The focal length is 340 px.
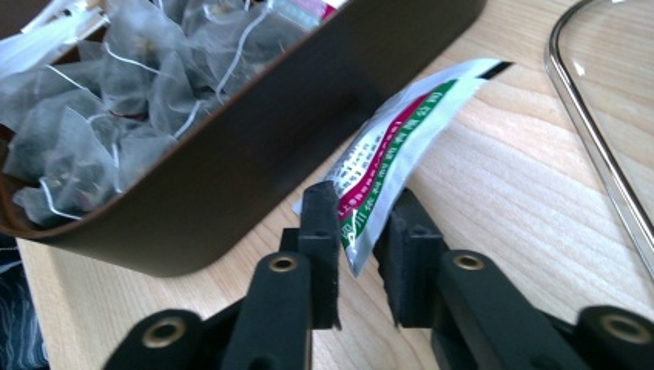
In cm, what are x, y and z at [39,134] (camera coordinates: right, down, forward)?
(-12.3, -2.1, 14.3)

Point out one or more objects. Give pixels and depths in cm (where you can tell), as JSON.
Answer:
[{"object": "sachet", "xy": [401, 145]}, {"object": "tray", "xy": [255, 162], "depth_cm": 13.0}]

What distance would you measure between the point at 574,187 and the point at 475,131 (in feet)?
0.142

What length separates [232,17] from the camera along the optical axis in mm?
143

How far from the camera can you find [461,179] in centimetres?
14.1

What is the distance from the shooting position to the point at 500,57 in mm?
163

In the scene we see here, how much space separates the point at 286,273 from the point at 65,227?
8.0cm

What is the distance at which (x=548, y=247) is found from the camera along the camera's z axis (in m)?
0.121

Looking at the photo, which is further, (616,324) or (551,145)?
(551,145)

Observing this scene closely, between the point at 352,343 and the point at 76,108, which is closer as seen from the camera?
the point at 352,343

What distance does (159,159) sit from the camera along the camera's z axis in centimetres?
10.3

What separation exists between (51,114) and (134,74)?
1.63 inches

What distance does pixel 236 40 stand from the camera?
136 millimetres

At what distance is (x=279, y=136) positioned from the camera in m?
0.130

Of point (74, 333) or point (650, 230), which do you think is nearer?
point (650, 230)

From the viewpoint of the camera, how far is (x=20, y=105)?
15.1 cm

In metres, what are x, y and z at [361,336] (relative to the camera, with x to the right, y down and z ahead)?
(0.013, 0.057, 0.124)

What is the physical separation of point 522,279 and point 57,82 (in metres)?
0.216
